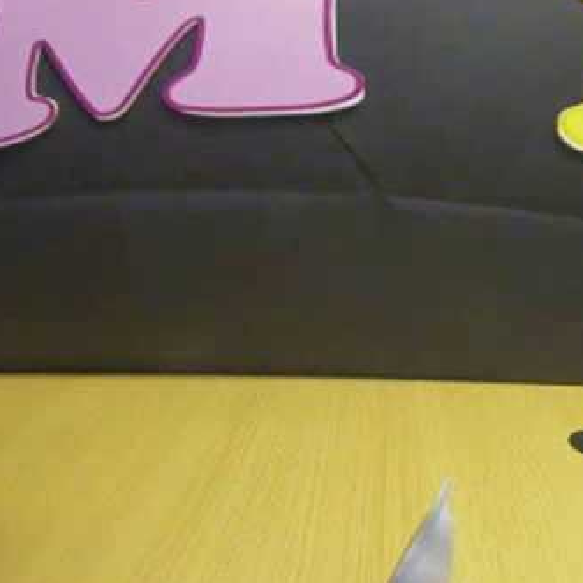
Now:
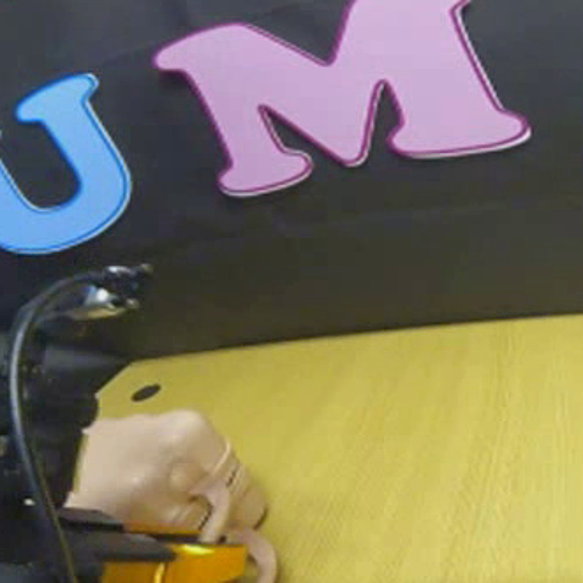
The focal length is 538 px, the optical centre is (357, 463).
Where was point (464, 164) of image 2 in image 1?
[255, 130]
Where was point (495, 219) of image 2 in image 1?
[276, 215]
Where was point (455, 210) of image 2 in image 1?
[220, 196]
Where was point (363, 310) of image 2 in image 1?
[68, 341]
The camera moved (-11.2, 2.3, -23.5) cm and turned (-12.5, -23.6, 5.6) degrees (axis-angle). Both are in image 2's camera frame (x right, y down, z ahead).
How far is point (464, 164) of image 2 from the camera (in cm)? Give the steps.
Same point in image 1: (255, 130)
Lens distortion: too large to triangulate
Depth ≈ 51.6 cm
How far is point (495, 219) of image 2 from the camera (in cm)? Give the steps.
Same point in image 1: (276, 215)
Lens distortion: too large to triangulate
Depth ≈ 57.5 cm
